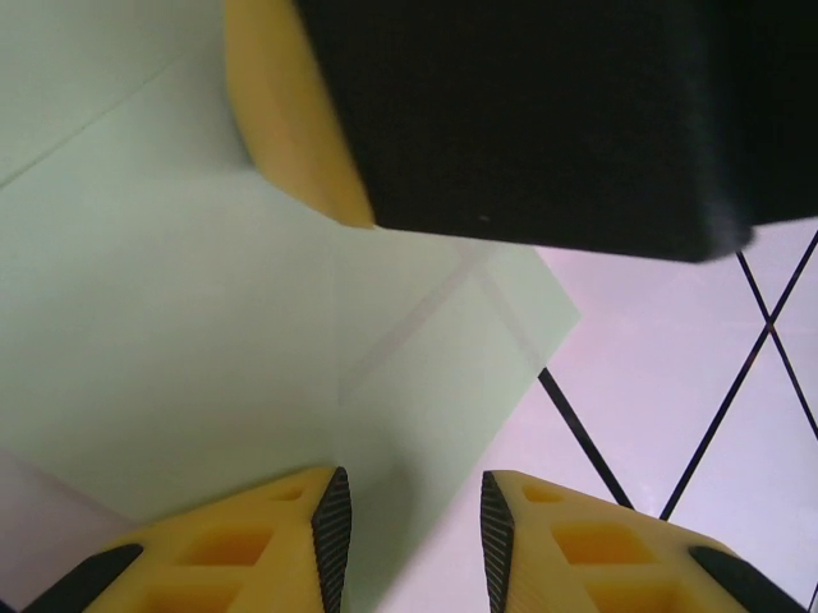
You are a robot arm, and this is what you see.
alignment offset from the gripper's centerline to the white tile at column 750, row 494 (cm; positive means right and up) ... (12, -6)
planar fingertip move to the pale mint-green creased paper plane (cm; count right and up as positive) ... (-3, 3)
